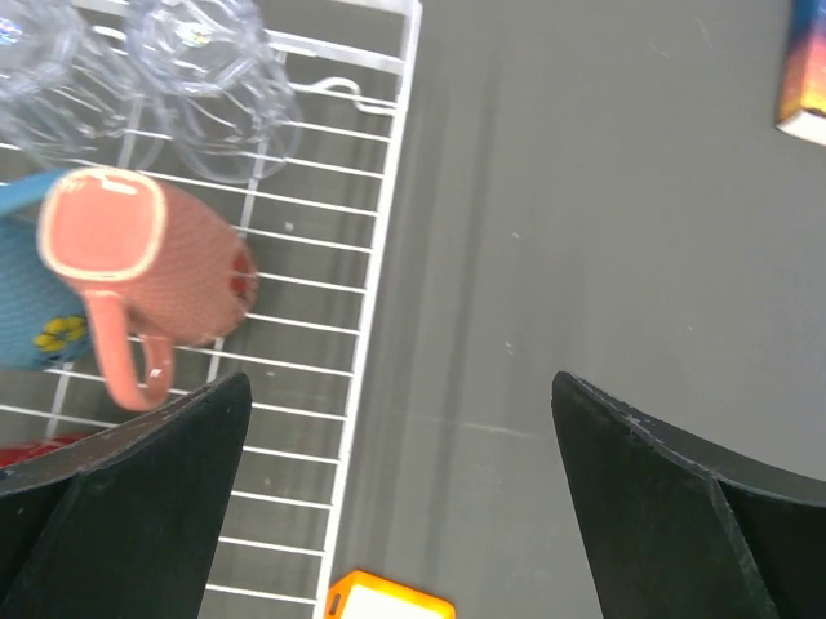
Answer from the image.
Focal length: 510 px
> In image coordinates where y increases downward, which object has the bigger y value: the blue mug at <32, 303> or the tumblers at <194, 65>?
the blue mug
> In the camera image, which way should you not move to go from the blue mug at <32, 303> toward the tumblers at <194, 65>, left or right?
left
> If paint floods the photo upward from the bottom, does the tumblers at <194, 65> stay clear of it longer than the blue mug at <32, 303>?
yes
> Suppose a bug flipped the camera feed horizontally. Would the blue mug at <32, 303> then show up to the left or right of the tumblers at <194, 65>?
right
